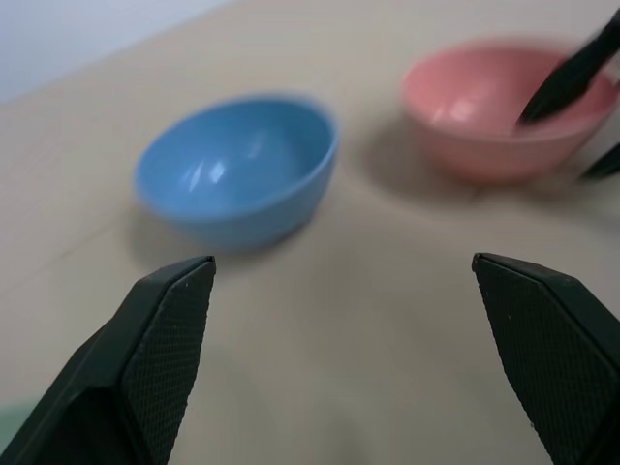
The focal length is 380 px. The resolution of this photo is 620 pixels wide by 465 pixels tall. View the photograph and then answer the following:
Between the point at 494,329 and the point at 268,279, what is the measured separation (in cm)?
15.8

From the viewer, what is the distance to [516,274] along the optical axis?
0.083m

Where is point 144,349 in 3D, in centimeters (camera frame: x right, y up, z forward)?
(-2.7, -1.9, 6.1)

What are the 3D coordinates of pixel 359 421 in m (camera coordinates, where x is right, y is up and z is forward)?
(0.021, -0.081, 0.163)

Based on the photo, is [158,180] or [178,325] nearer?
[178,325]

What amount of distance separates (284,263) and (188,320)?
0.162 metres

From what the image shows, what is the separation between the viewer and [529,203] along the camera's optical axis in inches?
9.58

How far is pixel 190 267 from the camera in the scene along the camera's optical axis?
8.8 cm

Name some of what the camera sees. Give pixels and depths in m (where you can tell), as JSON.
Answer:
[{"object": "pink bowl", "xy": [489, 112]}, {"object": "blue bowl", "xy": [238, 170], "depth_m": 0.307}]

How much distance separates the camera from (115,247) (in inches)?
11.17

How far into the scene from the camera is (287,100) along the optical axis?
0.284 meters

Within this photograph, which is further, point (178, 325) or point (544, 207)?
point (544, 207)

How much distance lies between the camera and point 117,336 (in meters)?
0.062

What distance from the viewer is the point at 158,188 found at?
0.888ft

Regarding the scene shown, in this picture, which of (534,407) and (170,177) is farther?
(170,177)

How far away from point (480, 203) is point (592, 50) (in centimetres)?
11.6

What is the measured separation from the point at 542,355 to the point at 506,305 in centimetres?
1.5

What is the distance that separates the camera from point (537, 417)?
75 millimetres
